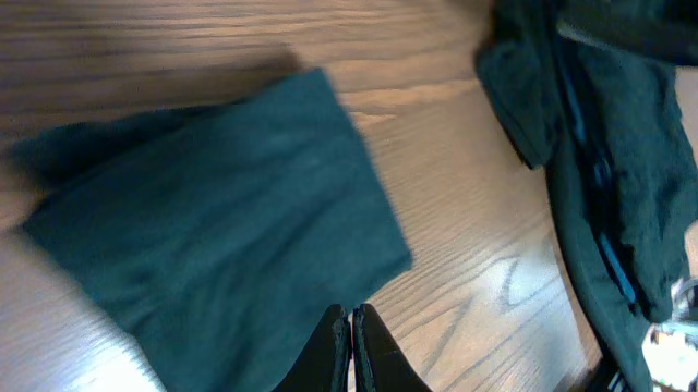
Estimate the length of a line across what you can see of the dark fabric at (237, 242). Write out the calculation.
Actual span ≈ 17.4 cm
Endpoints: (76, 279), (389, 208)
Apparent span = √((389 - 76)² + (279 - 208)²) = 321 px
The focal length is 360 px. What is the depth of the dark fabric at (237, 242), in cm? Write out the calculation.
Depth = focal length · actual span / apparent span = 360 · 17.4 / 321 = 19.5 cm
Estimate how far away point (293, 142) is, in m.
0.214
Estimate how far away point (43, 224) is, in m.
0.156
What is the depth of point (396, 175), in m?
0.294
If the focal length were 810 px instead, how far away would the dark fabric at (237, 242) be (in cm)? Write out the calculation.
Depth = focal length · actual span / apparent span = 810 · 17.4 / 321 = 43.9 cm
